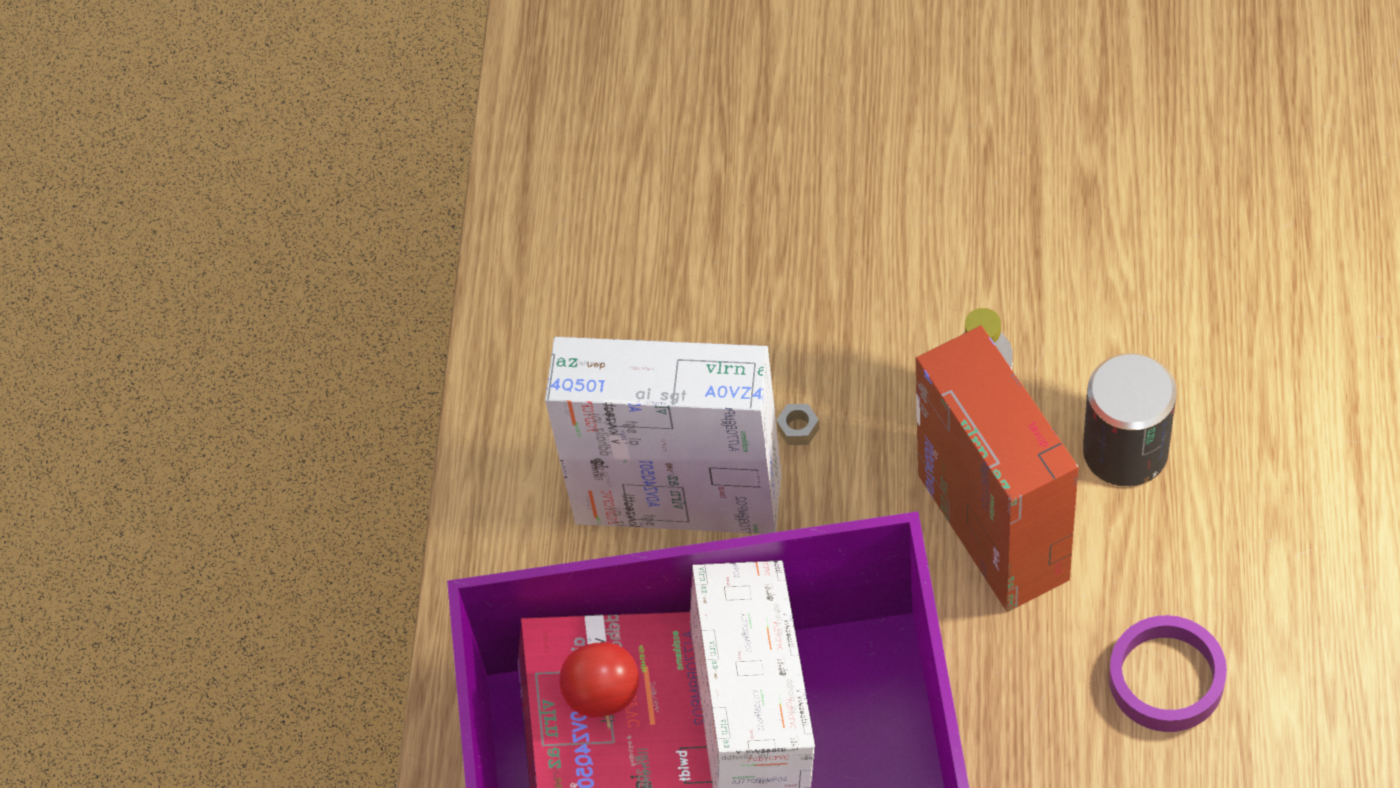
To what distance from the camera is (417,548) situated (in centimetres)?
358.1

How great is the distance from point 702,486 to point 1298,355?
549 millimetres

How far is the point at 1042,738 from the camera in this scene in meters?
2.386

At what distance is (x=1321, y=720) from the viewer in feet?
7.794

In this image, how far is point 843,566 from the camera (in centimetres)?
235.8

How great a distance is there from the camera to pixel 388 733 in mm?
3459

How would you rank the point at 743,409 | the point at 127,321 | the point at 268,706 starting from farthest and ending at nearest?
the point at 127,321 > the point at 268,706 > the point at 743,409

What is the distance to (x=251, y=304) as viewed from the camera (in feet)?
12.403

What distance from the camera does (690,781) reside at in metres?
2.262

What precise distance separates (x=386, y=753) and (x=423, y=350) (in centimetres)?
55.9

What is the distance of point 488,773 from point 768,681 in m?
0.262

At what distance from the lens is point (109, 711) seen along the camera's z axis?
11.489 feet

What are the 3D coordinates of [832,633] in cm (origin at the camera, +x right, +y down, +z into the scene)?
(11.2, 20.2, 244.5)

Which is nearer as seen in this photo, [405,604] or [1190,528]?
[1190,528]

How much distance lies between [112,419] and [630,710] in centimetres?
158.7

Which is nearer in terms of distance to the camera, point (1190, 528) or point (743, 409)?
point (743, 409)

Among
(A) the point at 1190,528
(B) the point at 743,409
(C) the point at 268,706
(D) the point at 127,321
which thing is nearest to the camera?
(B) the point at 743,409

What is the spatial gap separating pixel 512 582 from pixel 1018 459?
0.414 meters

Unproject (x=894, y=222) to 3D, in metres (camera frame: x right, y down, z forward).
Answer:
(0.178, -0.157, 2.651)

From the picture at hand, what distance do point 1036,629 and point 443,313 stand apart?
148.3 cm

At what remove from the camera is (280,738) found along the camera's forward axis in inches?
136.48

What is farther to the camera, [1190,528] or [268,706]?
[268,706]

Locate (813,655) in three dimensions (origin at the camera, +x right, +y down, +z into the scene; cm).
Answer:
(9.6, 22.0, 243.6)
